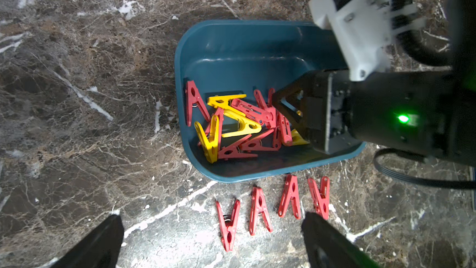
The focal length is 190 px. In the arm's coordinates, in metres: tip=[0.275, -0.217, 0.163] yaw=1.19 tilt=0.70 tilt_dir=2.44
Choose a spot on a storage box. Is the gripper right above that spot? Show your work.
Storage box: at (236, 50)
Going straight down, the gripper lands at: (181, 181)
Gap right in the image: about 0.074 m
Gap up in the image: about 0.168 m
Image right, in the arm's axes = (cos(yaw), sin(yaw)) = (cos(1.19), sin(1.19)) = (0.372, 0.928)
Image up, in the arm's axes = (-sin(yaw), cos(yaw)) = (-0.928, 0.372)
Move = gap right * image right + gap up * image up = 0.074 * (0.372, 0.928) + 0.168 * (-0.928, 0.372) = (-0.128, 0.131) m
New position = tip + move = (0.275, -0.217) + (-0.128, 0.131) = (0.147, -0.086) m
Length of the move = sqrt((-0.128)^2 + 0.131^2) = 0.183 m
Lined up (within 0.02 m)? 0.183 >= 0.02, so no
